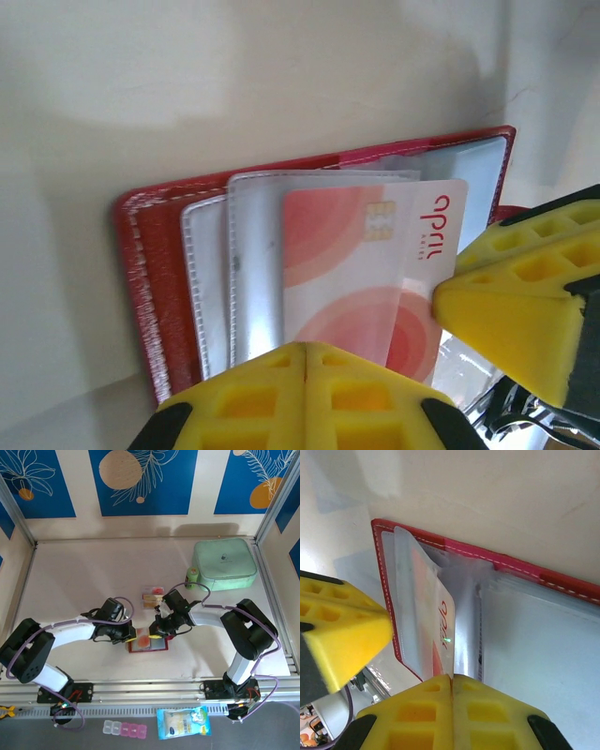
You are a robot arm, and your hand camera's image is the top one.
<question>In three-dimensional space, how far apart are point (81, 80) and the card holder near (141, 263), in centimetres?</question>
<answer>approximately 3.5 cm</answer>
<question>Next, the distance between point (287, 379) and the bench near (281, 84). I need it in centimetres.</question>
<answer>approximately 6.4 cm</answer>
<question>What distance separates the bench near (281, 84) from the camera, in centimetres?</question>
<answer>approximately 8.6 cm</answer>
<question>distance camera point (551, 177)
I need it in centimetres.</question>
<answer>approximately 22.0 cm</answer>
